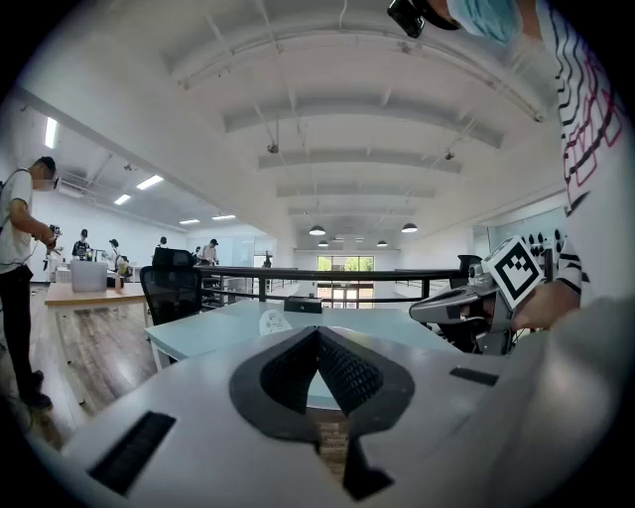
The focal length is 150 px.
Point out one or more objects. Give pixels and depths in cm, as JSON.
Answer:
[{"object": "pouch", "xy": [276, 322], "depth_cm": 60.3}]

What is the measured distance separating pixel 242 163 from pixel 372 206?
4.455 meters

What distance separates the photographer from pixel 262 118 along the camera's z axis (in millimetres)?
2041

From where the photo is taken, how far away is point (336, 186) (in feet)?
15.348

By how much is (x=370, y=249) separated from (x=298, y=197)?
3.652m

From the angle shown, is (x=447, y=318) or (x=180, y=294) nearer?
(x=447, y=318)

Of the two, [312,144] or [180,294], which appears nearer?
[180,294]

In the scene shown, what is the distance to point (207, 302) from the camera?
293.9 centimetres

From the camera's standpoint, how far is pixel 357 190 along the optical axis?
462.1 centimetres

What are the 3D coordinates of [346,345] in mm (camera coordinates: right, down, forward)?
(17, 53, 77)

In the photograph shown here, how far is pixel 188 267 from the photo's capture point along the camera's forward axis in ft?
3.351

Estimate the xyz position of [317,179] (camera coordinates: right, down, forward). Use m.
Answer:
(0.044, -2.298, 4.344)

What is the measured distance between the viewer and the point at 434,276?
3.565 feet

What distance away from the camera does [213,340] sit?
45.9cm

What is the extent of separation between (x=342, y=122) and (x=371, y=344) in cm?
360.6

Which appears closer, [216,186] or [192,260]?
[192,260]

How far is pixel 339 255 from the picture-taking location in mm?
6155

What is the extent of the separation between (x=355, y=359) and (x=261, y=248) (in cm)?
573.2
